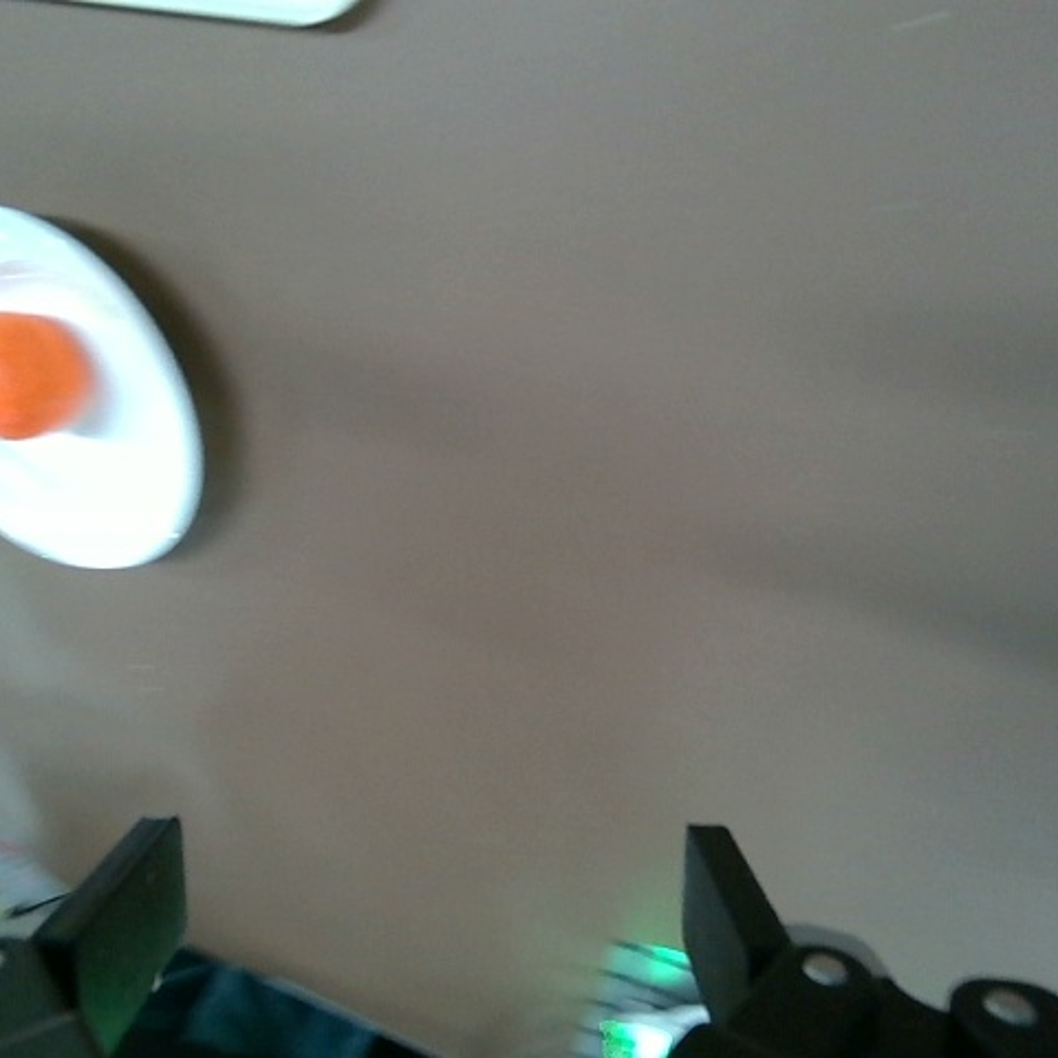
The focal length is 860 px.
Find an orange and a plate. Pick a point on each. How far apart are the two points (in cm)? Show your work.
Orange: pixel (18, 369), depth ≈ 46.5 cm
Plate: pixel (102, 494), depth ≈ 54.0 cm
Difference in the image plane ≈ 6.7 cm
Depth difference = 54.0 - 46.5 = 7.5 cm
Total distance = sqrt(difference in the image plane^2 + depth difference^2) = sqrt(6.7^2 + 7.5^2) = 10.1 cm
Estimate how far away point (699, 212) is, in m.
0.358
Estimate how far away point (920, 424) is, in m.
0.366
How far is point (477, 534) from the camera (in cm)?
47.4
